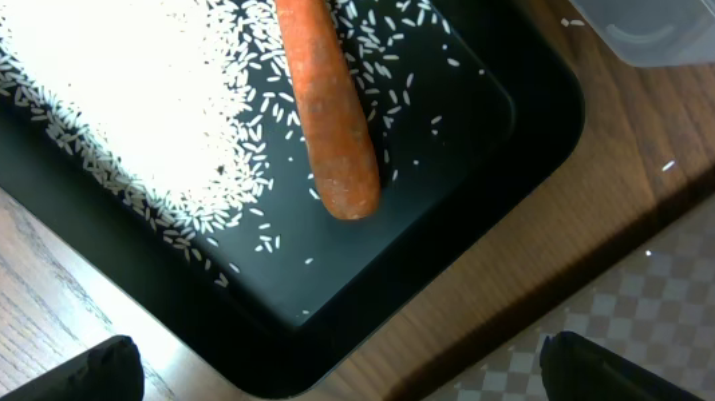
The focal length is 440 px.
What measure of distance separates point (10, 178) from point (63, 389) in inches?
5.21

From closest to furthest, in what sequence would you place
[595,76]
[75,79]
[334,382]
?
1. [75,79]
2. [595,76]
3. [334,382]

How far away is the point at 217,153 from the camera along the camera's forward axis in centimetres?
19.9

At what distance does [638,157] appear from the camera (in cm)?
22.2

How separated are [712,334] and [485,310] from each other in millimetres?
129

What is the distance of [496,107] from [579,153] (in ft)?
0.165

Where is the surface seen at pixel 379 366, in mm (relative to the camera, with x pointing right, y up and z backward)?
(12, -89, -233)

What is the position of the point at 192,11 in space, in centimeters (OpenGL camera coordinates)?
(-7.2, 8.3, -18.6)

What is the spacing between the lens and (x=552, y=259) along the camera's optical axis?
0.752ft

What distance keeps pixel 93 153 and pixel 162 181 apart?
33mm

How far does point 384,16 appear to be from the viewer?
0.195 m

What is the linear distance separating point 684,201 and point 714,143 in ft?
0.103

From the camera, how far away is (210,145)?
0.650ft

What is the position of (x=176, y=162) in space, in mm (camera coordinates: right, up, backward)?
(-84, 18, -198)

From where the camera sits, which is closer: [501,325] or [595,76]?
[595,76]

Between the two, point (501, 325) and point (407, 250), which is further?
point (501, 325)

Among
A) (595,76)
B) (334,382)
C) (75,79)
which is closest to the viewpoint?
(75,79)

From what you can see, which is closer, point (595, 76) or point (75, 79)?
point (75, 79)

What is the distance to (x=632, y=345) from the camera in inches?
9.47

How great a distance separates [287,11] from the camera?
17.4 cm

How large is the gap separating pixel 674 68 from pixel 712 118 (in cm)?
3.3

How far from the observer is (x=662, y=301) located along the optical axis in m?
0.237

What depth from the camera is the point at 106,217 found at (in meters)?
0.191
